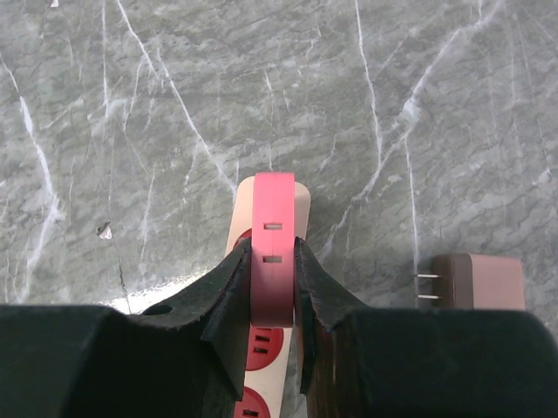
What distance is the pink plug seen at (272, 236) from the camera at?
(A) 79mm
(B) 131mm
(B) 131mm

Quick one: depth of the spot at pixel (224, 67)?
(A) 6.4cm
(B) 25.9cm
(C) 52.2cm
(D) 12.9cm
(B) 25.9cm

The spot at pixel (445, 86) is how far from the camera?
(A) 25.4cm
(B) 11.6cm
(A) 25.4cm

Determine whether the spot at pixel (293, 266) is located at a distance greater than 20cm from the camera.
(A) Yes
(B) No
(B) No

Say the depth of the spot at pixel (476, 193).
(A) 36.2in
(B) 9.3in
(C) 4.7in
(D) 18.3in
(B) 9.3in

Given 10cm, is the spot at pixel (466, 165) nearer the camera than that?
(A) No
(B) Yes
(A) No

